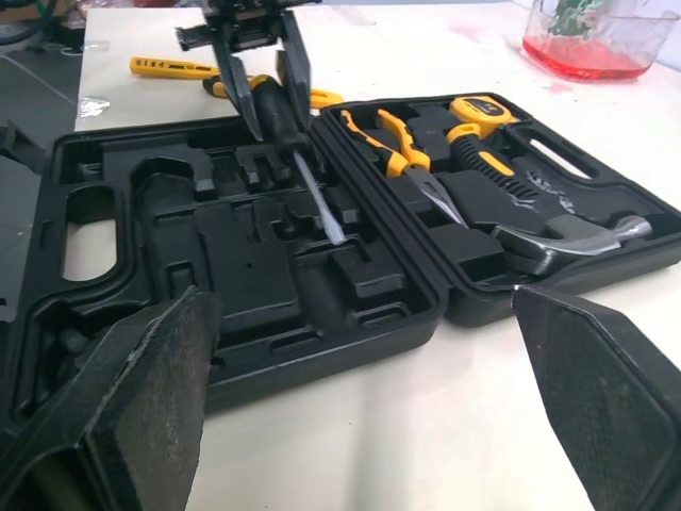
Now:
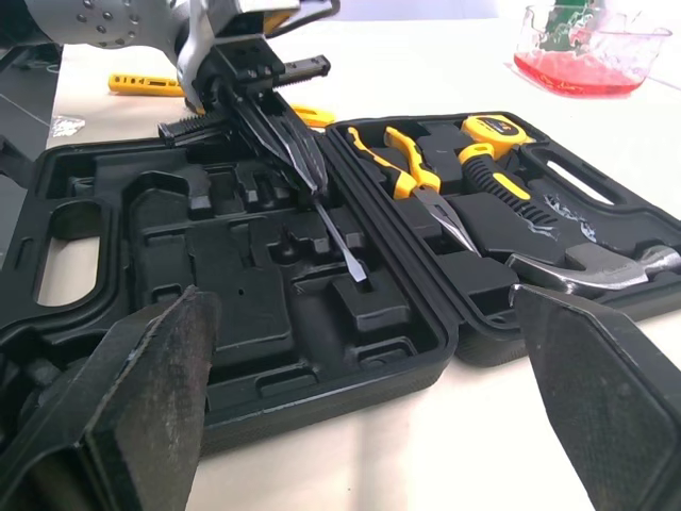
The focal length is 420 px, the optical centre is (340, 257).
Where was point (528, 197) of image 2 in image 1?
[512, 173]
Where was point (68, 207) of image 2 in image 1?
[82, 191]
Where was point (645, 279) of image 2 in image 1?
[618, 246]
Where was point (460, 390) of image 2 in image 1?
[451, 346]
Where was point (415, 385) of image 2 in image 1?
[410, 343]
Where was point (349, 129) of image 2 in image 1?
[342, 112]
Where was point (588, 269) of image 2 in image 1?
[566, 238]
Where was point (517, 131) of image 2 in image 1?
[502, 111]
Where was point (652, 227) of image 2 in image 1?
[626, 199]
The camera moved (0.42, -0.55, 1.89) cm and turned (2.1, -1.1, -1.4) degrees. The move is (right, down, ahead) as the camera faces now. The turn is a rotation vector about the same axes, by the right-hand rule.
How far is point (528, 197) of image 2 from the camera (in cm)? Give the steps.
In image 1: (512, 173)
Lens distortion: small
Corrected for the turn = (512, 173) rotated by (-2.1, 1.1, 1.4) degrees = (522, 193)
Shift in x = 522 - 528 = -6 px, too small to triangulate
Depth ≈ 27.0 cm
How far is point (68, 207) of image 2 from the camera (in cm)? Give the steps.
In image 1: (82, 191)
Lens distortion: small
Corrected for the turn = (82, 191) rotated by (-2.1, 1.1, 1.4) degrees = (96, 201)
Shift in x = 96 - 68 = 28 px
Pixels from centre = 96 - 340 = -244 px
Depth = (focal length × move right - pixels from centre × move ahead) / shift = (420 × 0.42 - (-244) × 1.89) / 28 = (176.4 - (-461.16)) / 28 = 637.56 / 28 = 22.8 cm
